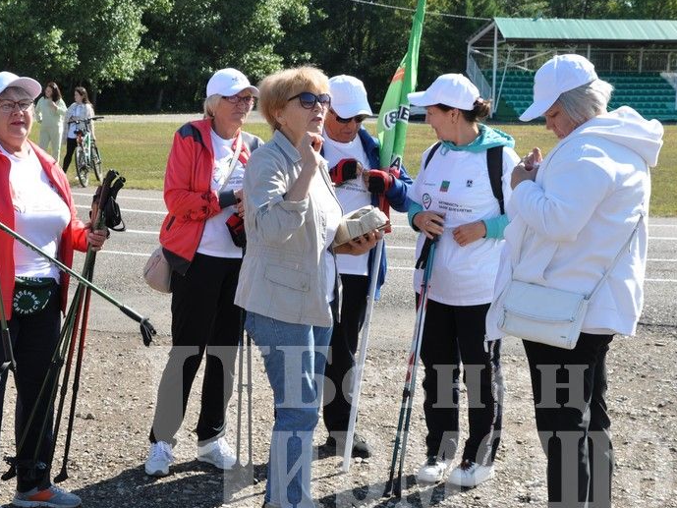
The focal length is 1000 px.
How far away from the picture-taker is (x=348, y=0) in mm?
66926

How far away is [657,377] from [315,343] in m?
3.40

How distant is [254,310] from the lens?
4.05m

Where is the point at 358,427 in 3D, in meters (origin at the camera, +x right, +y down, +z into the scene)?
(0.11, 1.00, 5.74)

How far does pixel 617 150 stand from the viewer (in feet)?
12.7

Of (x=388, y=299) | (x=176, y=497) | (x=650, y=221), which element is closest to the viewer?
(x=176, y=497)

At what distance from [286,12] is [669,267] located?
159 feet

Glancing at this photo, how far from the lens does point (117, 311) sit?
27.8 feet

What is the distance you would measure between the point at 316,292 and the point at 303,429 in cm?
59

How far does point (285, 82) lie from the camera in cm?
405

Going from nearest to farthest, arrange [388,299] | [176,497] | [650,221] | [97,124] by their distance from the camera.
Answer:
1. [176,497]
2. [388,299]
3. [650,221]
4. [97,124]

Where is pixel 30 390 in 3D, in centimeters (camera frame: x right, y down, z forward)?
(-141, 63, 454)

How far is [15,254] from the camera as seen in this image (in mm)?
4342

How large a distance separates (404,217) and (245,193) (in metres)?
11.0

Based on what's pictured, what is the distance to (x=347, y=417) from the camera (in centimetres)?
547

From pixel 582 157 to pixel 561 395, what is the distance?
3.16 feet

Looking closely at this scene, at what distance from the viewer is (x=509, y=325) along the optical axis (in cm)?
401

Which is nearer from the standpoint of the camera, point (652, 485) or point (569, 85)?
point (569, 85)

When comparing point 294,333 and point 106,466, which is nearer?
point 294,333

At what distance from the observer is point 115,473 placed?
500cm

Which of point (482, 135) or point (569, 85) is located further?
point (482, 135)

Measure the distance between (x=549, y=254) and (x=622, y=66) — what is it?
5446 cm

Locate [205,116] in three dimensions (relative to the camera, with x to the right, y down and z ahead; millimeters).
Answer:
(-677, -702, 5074)
